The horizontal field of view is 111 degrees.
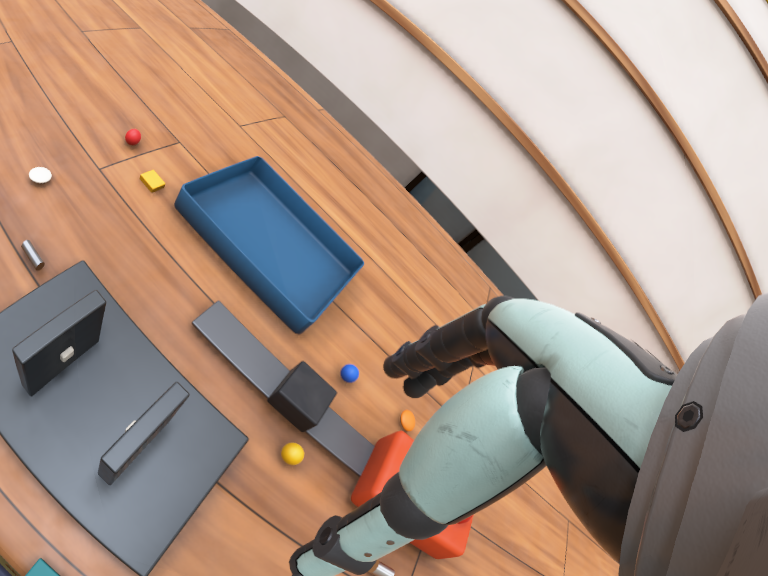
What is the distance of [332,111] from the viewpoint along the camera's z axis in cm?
270.0

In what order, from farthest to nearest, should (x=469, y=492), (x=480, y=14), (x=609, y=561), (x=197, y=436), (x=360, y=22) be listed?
(x=360, y=22) → (x=480, y=14) → (x=609, y=561) → (x=197, y=436) → (x=469, y=492)

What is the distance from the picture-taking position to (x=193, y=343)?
348mm

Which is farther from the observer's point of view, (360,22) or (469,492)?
(360,22)

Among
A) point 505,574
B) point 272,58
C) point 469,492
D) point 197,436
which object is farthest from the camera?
point 272,58

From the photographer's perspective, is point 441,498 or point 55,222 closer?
point 441,498

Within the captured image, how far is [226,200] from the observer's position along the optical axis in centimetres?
47.7

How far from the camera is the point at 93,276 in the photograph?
292 mm

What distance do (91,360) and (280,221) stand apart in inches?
12.75

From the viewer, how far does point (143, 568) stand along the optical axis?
0.196 meters

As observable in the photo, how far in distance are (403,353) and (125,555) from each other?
10.01 inches

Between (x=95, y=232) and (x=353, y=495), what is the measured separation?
37.3cm

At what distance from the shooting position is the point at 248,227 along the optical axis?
47.9cm

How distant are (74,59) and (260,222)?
418mm

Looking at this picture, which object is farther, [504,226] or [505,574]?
[504,226]

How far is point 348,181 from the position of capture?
0.722 meters

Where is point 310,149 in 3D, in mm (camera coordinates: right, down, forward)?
(-137, -258, 697)

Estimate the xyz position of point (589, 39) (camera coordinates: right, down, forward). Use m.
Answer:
(0.467, -0.564, 0.688)

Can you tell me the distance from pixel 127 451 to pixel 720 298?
4.219 feet

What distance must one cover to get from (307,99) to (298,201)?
417 mm

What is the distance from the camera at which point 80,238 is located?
0.310 m

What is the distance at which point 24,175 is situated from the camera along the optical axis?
0.934 feet

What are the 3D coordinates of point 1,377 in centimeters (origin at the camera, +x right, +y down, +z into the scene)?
(-28.8, 6.7, 19.2)
